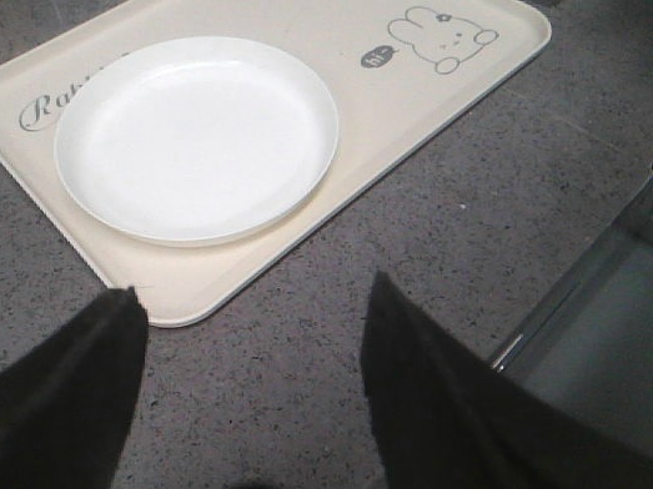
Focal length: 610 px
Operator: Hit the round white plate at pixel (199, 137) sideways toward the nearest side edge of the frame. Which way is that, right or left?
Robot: Left
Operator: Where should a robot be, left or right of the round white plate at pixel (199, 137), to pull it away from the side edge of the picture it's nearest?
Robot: Right
